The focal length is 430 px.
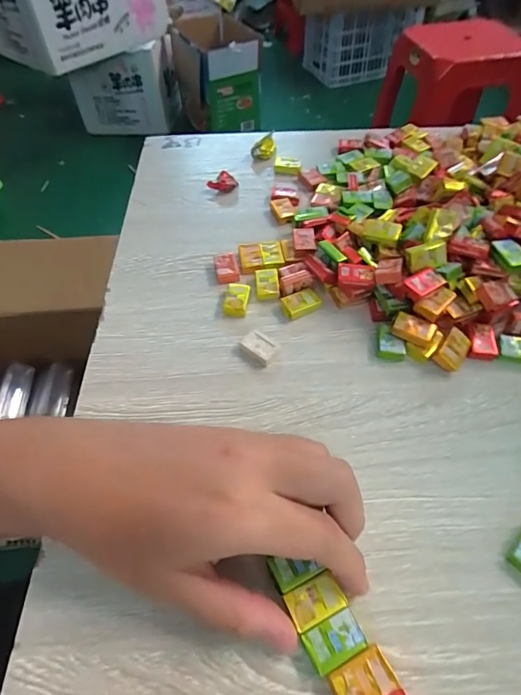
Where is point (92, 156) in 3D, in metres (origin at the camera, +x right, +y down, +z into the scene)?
(-0.658, -0.747, 1.668)

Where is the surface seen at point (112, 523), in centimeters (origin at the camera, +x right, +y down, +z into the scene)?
(-6.1, 7.3, 17.6)

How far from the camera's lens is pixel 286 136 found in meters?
0.444

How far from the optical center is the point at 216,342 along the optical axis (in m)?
0.302

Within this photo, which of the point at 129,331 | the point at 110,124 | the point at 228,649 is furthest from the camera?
the point at 110,124

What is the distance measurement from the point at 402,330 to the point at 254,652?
0.651ft

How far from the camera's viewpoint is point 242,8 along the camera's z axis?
1638 millimetres

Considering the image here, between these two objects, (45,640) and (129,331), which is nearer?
(45,640)

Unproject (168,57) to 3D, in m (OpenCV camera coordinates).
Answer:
(-0.297, -0.933, 1.370)

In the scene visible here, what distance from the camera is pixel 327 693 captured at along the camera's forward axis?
0.182 meters

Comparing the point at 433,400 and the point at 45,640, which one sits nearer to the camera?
the point at 45,640

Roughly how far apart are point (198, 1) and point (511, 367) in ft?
5.818

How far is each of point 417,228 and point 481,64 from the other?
2.715 ft

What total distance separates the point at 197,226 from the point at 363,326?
7.02 inches

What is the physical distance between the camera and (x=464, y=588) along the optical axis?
20.5 centimetres

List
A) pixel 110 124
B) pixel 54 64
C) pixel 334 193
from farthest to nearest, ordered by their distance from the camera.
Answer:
pixel 110 124 > pixel 54 64 > pixel 334 193

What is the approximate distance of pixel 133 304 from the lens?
323mm

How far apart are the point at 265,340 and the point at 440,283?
12.2 cm

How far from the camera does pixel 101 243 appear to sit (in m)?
0.790

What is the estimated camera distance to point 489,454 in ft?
0.807

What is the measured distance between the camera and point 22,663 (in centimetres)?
19.1

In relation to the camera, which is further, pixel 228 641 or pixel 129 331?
pixel 129 331

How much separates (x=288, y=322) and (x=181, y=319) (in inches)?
3.09
